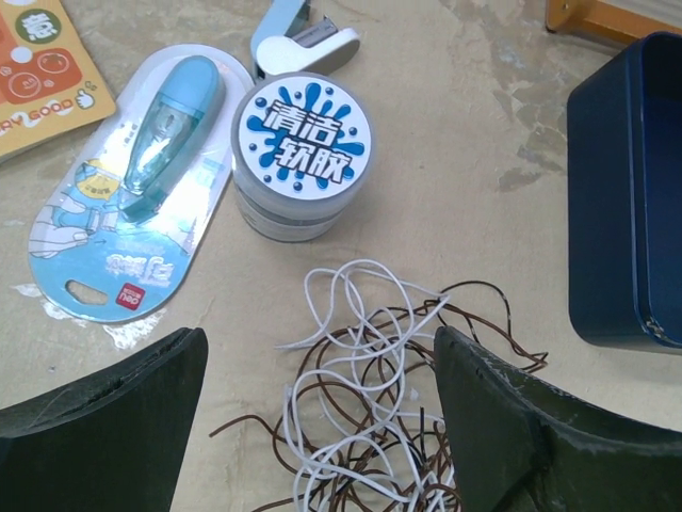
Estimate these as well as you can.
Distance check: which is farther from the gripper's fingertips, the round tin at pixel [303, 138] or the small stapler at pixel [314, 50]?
The small stapler.
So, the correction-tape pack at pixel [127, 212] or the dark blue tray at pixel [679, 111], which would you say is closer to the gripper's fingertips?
The correction-tape pack.
